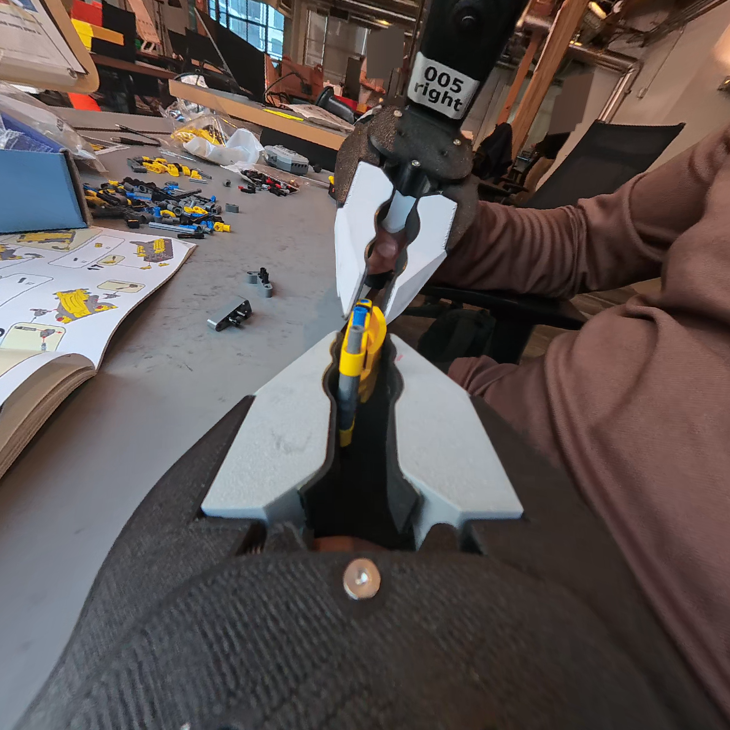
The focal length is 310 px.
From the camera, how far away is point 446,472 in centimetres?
7.1

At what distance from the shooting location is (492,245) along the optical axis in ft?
1.167

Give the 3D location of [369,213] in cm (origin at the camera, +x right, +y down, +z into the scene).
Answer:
(0.3, -8.7, 17.6)

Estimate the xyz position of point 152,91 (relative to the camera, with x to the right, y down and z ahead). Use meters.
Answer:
(-1.254, -1.616, 1.809)

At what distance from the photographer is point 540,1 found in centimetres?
448.9

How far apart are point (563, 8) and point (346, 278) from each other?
14.226 feet

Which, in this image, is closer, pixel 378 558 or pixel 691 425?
pixel 378 558

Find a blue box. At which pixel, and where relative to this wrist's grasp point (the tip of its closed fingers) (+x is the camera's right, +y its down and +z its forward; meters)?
(35, 193), offset (-0.244, -0.112, 0.075)

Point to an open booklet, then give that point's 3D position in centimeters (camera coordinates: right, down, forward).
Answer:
[79,284], at (-17.9, -5.0, 19.2)

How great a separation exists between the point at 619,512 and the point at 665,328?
0.410 feet

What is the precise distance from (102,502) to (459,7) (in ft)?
0.872

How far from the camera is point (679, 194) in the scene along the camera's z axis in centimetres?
28.6

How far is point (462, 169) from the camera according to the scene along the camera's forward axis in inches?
7.81

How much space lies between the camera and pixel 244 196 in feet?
1.489

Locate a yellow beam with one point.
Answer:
[369,347]

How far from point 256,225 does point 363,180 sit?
0.240 metres

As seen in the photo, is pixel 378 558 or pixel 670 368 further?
pixel 670 368

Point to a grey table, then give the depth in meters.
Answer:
[221,395], 0.165 meters

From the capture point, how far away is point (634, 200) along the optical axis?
32.2 cm

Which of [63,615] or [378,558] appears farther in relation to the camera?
[63,615]

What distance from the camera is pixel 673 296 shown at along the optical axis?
0.216 metres
